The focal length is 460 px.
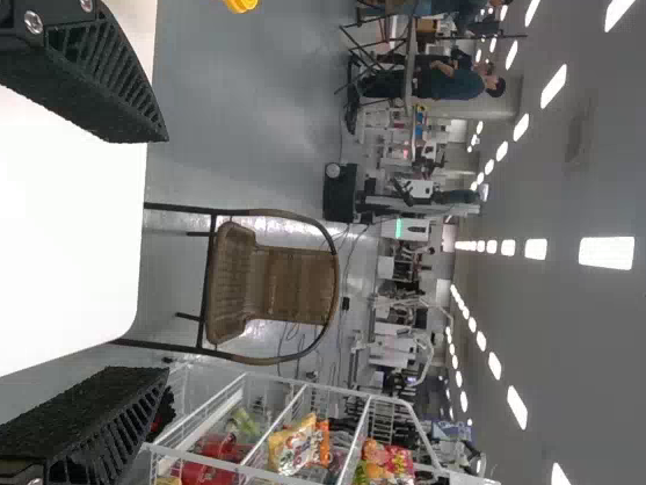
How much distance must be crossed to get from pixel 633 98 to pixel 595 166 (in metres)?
0.846

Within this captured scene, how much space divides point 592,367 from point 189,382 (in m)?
3.774

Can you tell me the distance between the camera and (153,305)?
191.5 cm

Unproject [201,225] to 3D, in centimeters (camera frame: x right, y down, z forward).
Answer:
(-59.4, -8.2, 224.4)

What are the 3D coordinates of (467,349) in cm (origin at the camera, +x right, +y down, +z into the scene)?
(295.2, 219.2, 921.5)

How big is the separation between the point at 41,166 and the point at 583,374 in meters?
4.994

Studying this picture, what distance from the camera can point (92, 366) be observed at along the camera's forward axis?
1.586 meters

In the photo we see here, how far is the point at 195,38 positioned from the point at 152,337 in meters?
1.326

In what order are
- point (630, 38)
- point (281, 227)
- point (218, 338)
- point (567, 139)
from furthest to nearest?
point (567, 139)
point (630, 38)
point (281, 227)
point (218, 338)

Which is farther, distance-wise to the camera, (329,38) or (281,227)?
(329,38)

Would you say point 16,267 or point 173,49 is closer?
point 16,267

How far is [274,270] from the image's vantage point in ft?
6.262

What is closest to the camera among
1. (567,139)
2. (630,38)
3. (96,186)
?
(96,186)

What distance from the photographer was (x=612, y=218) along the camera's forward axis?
4.076 m

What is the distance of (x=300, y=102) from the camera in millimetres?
3634

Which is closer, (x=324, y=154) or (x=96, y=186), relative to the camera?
(x=96, y=186)

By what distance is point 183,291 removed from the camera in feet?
7.015

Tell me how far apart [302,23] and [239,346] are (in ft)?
7.990

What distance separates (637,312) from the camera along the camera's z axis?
11.363 feet

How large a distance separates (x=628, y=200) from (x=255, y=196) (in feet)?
10.344

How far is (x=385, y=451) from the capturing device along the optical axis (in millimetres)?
1744

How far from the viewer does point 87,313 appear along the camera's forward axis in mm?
550

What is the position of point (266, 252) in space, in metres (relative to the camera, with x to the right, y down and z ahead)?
(-0.233, 0.041, 1.890)
